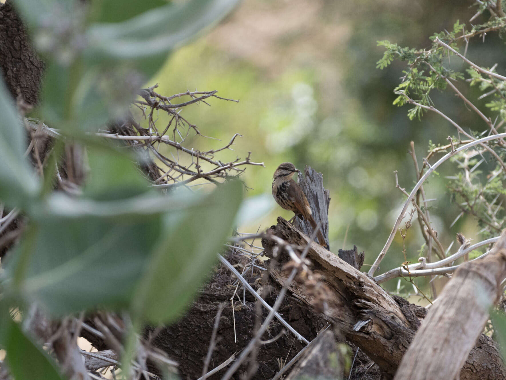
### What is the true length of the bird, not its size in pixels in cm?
The length of the bird is about 17.2 centimetres.

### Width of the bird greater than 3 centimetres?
yes

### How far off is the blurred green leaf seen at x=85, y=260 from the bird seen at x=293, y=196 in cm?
From the bird seen at x=293, y=196 to the blurred green leaf seen at x=85, y=260 it is 67.8 centimetres.

